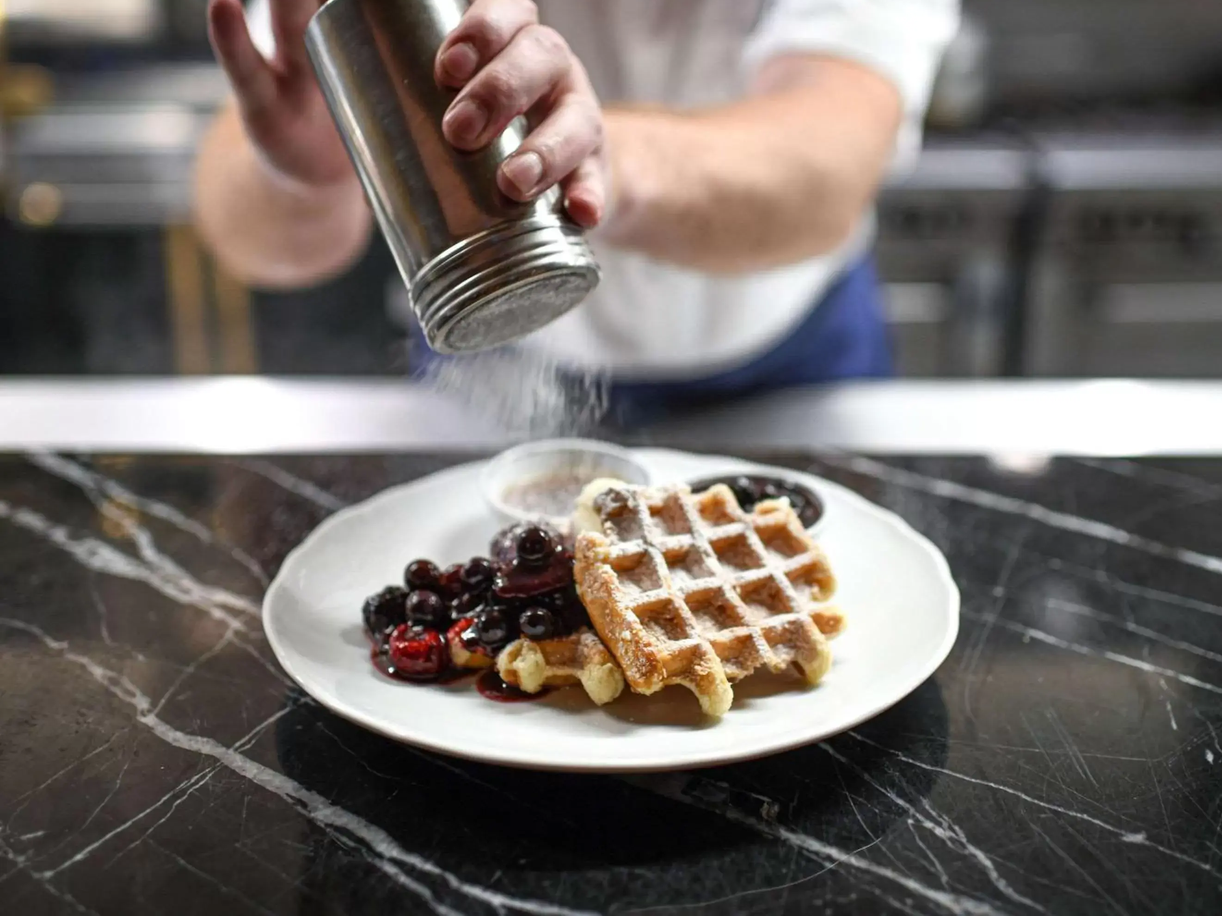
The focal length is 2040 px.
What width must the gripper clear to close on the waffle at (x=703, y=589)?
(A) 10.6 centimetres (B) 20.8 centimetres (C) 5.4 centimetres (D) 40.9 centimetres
A
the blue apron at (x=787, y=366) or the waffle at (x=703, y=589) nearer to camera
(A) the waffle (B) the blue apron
A
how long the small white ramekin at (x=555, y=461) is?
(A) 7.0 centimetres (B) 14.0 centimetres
A
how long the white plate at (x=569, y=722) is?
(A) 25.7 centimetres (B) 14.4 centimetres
A
